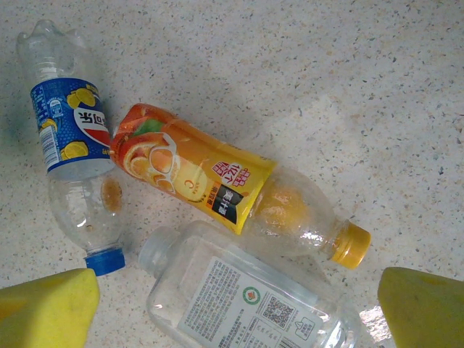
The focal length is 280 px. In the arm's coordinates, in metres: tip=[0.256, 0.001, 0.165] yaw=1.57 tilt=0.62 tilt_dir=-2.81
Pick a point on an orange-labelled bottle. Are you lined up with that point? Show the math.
Orange-labelled bottle: pixel (196, 170)
Spot straight below the gripper: (271, 244)
Error right in the picture ≈ -0.052 m
Error up in the picture ≈ 0.052 m
Picture right, in the arm's axes = (cos(yaw), sin(yaw)) = (cos(1.57), sin(1.57)) = (0.001, 1.000)
Picture up, in the arm's axes = (-sin(yaw), cos(yaw)) = (-1.000, 0.001)
Move = error right * picture right + error up * picture up = -0.052 * (0.001, 1.000) + 0.052 * (-1.000, 0.001) = (-0.052, -0.052) m
Target = tip + move = (0.256, 0.001) + (-0.052, -0.052) = (0.204, -0.051) m
Length of the move = sqrt((-0.052)^2 + (-0.052)^2) = 0.074 m
Lined up (within 0.02 m)? 0.074 >= 0.02, so no
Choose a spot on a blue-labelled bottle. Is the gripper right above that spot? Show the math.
Blue-labelled bottle: pixel (73, 138)
Spot straight below the gripper: (271, 244)
Error right in the picture ≈ -0.162 m
Error up in the picture ≈ 0.084 m
Picture right, in the arm's axes = (cos(yaw), sin(yaw)) = (cos(1.57), sin(1.57)) = (0.001, 1.000)
Picture up, in the arm's axes = (-sin(yaw), cos(yaw)) = (-1.000, 0.001)
Move = error right * picture right + error up * picture up = -0.162 * (0.001, 1.000) + 0.084 * (-1.000, 0.001) = (-0.084, -0.162) m
Target = tip + move = (0.256, 0.001) + (-0.084, -0.162) = (0.172, -0.161) m
Length of the move = sqrt((-0.084)^2 + (-0.162)^2) = 0.182 m
Lined up (within 0.02 m)? 0.182 >= 0.02, so no
